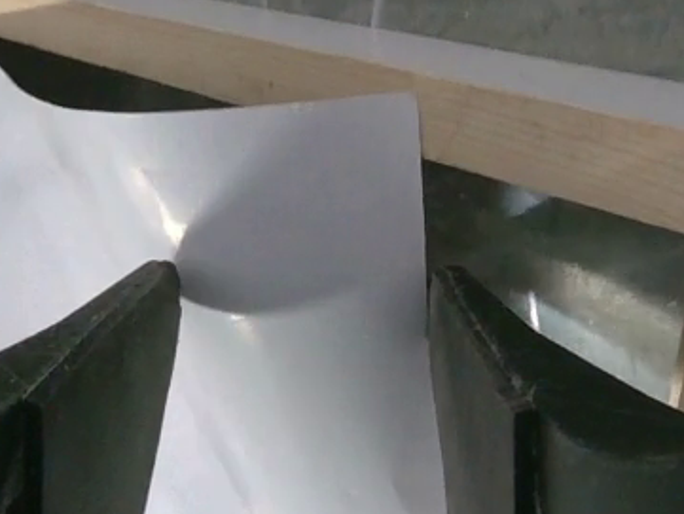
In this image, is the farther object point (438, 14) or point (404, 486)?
point (404, 486)

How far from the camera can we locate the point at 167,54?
0.590 ft

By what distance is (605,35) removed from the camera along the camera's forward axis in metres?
0.132

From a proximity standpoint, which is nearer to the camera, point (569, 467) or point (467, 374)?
point (569, 467)

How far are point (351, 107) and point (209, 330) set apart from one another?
0.198 feet

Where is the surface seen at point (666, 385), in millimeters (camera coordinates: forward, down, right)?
(150, 23, 58)

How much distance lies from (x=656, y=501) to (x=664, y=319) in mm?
105

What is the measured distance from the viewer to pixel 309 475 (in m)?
0.182

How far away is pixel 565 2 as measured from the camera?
0.439 feet

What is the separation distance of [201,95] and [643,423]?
13.2 centimetres

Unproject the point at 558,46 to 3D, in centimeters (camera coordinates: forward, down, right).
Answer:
(13.8, -3.6, 3.7)

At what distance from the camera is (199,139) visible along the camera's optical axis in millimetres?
150

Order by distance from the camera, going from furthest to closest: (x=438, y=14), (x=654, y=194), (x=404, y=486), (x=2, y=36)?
(x=2, y=36)
(x=404, y=486)
(x=438, y=14)
(x=654, y=194)

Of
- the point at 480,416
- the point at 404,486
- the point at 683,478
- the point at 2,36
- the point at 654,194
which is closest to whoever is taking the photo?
the point at 683,478

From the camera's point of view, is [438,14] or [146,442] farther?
[438,14]

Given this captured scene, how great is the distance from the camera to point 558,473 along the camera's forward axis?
6.3cm

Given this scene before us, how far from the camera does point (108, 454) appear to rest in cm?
10.5

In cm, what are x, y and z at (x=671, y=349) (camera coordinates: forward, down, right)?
(14.6, 1.6, 5.8)

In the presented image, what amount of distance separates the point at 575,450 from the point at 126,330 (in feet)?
0.223

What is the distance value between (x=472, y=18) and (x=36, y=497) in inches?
4.25

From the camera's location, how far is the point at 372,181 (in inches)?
5.63

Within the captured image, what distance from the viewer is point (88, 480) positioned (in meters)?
0.096
